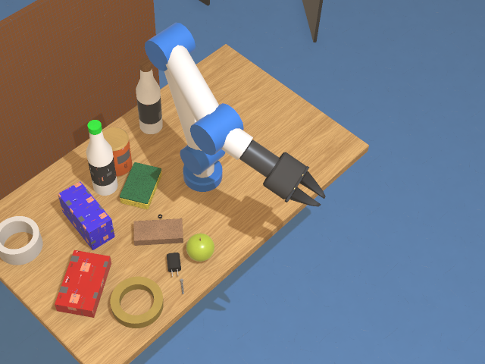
The distance from the camera to the bottle at pixel [148, 99] comes out to 1.87 m.
When the spot at pixel [245, 335] and the can at pixel [119, 149] are compared by distance to the camera, the closer is the can at pixel [119, 149].
Measured from the camera, the box at pixel [86, 215] is 1.73 m away.
Comparing the spot at pixel [101, 184] with the spot at pixel [4, 295], the object at greater depth is the spot at pixel [4, 295].
Of the spot at pixel [293, 211] and the spot at pixel [130, 94], the one in front from the camera's view is the spot at pixel [293, 211].
In this image, the depth of the spot at pixel [102, 260] is roughly 1.71 m.
The vector from the bottle at pixel [148, 99] to the spot at pixel [101, 184] has a length of 0.24 m.
The depth of the sponge at pixel [141, 186] is 1.84 m.
